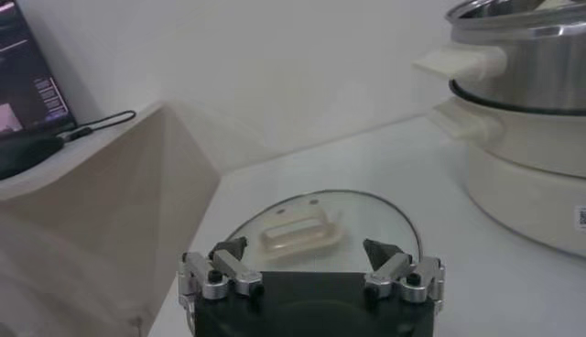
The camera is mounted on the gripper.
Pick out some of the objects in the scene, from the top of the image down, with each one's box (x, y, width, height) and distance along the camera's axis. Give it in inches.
1. black computer monitor: [0, 0, 76, 140]; 24.2 in
2. white electric steamer pot: [415, 0, 171, 256]; 9.1 in
3. black computer mouse: [0, 136, 64, 43]; 15.9 in
4. glass pot lid: [228, 190, 193, 83]; 14.2 in

